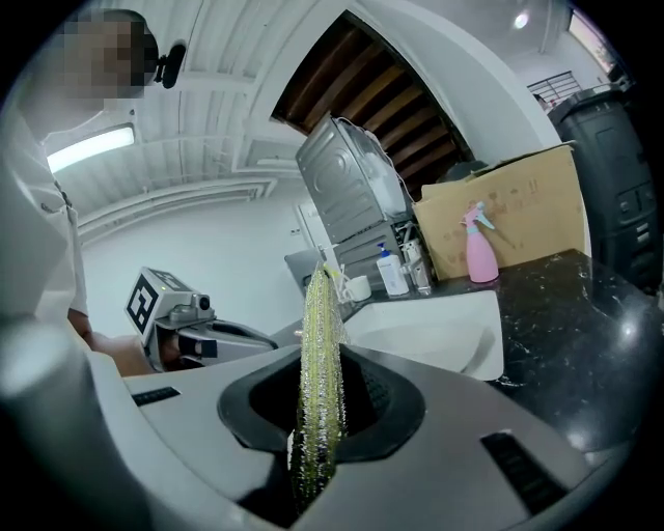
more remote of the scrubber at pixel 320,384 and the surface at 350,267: The surface at 350,267.
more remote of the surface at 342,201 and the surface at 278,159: The surface at 278,159.
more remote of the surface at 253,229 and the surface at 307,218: The surface at 307,218.
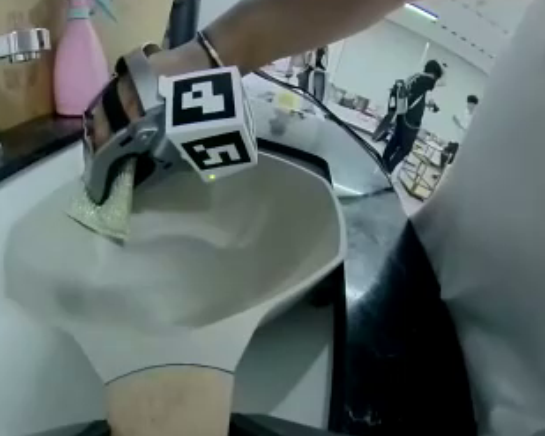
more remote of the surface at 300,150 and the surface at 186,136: The surface at 300,150.
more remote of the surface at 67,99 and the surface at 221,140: The surface at 67,99.
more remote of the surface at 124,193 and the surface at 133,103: The surface at 124,193.
